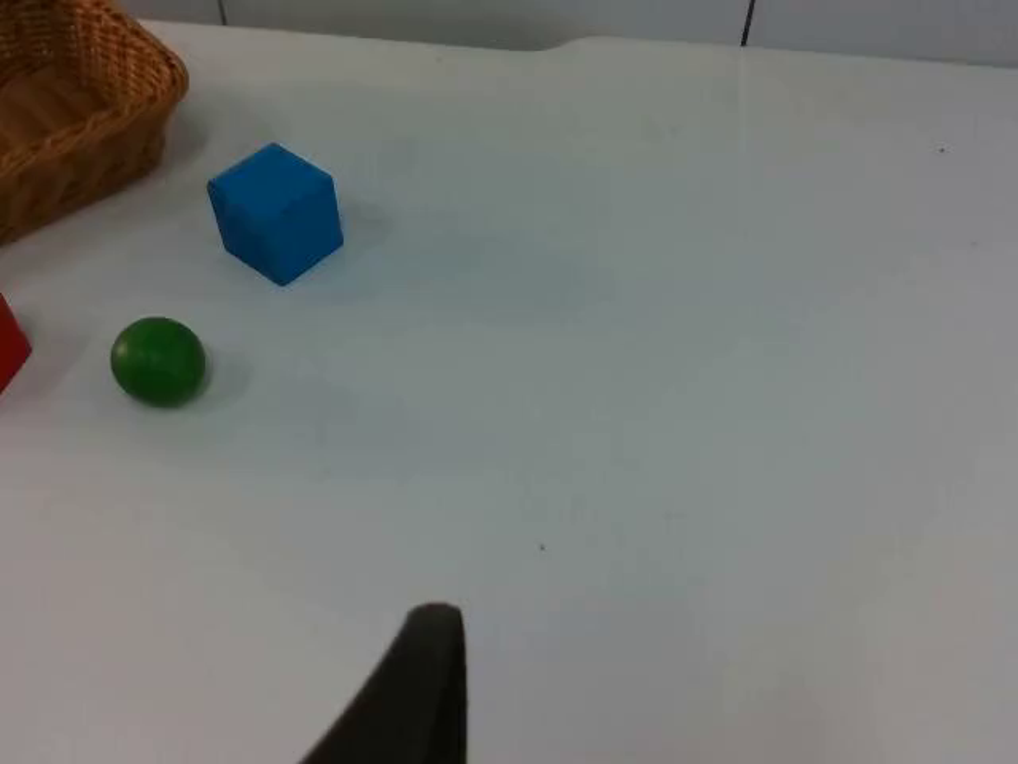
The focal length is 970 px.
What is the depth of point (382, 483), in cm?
46.4
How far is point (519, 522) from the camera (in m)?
0.450
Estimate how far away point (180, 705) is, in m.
0.392
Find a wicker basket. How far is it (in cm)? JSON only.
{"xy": [89, 86], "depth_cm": 64.1}
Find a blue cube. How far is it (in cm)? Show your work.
Pixel: (274, 199)
Edge pixels: (244, 159), (311, 265)
Apparent span = √((311 − 244)² + (265 − 159)²) = 125 px
Actual span ≈ 6.7 cm
Distance from the camera = focal length × actual span ÷ apparent span = 970 × 6.7 ÷ 125 = 52.0 cm
